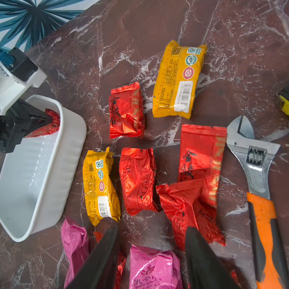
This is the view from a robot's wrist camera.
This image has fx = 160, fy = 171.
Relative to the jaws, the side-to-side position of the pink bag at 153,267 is 0.3 cm right.
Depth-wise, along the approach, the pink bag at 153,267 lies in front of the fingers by 3.8 cm.
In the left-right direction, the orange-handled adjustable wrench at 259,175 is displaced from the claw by 11.8 cm right.
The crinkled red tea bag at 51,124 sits 35.2 cm from the gripper's fingertips.
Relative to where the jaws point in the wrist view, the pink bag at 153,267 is 10.4 cm down.
